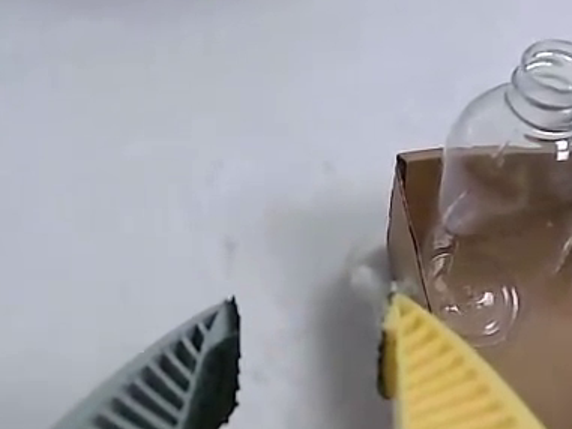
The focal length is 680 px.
<question>At what distance from the camera does the spot at <47, 345> appear? (in inches) No need to be exact.</question>
<answer>10</answer>
<question>Give me the depth of the cardboard box near <407, 210>. (in inches) No need to be exact.</question>
<answer>9</answer>
<question>please estimate depth for the spot at <353, 201>
(in inches) No need to be exact.</question>
<answer>11</answer>
<question>What's the range from the camera to the spot at <457, 419>? (in inches) No need to be exact.</question>
<answer>4</answer>
